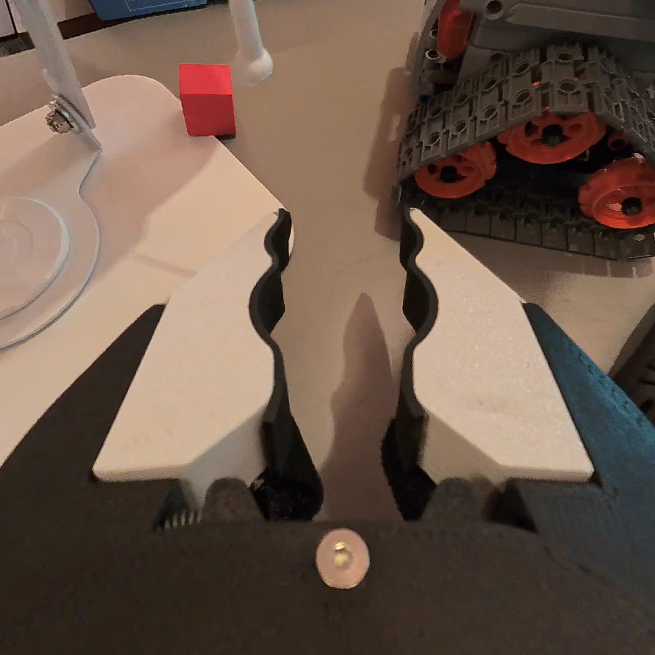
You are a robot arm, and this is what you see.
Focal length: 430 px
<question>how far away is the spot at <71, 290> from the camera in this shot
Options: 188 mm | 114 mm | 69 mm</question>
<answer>188 mm</answer>
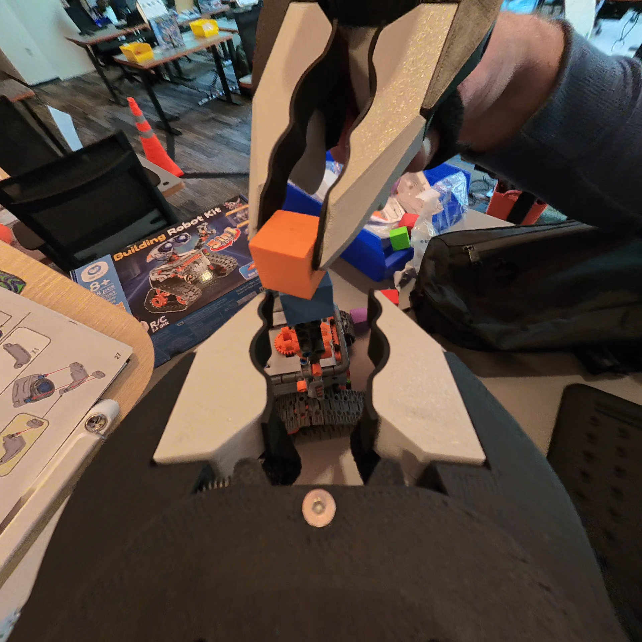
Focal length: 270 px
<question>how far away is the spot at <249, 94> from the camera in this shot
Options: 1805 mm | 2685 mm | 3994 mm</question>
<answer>3994 mm</answer>
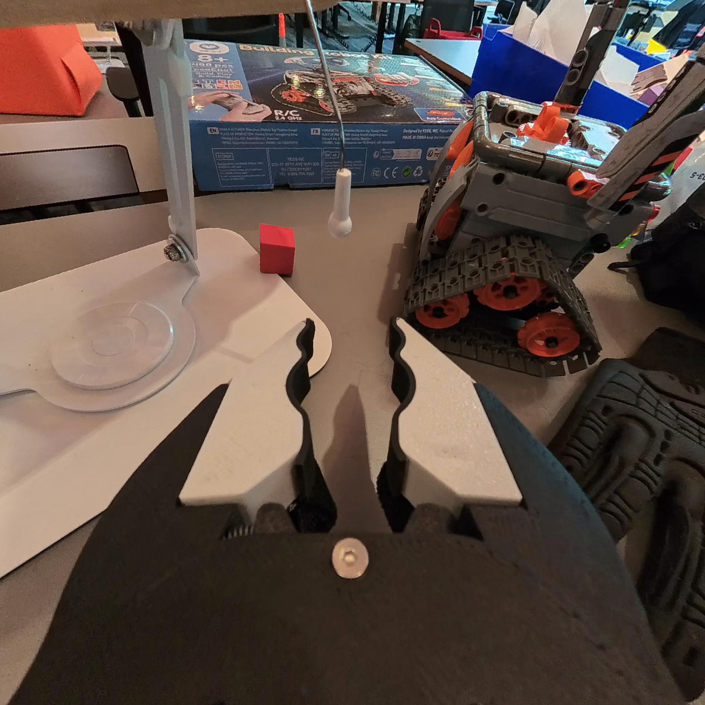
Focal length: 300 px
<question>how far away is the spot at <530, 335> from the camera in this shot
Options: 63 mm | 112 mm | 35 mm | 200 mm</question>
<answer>200 mm</answer>
